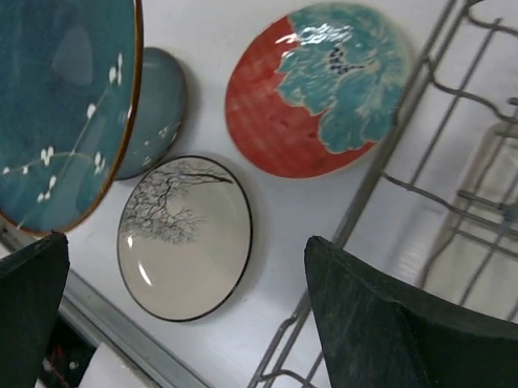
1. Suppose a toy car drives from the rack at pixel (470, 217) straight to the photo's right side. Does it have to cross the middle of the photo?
No.
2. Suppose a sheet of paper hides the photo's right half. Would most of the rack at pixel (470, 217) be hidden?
Yes.
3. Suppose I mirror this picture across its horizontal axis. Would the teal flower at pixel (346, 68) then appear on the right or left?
Right.
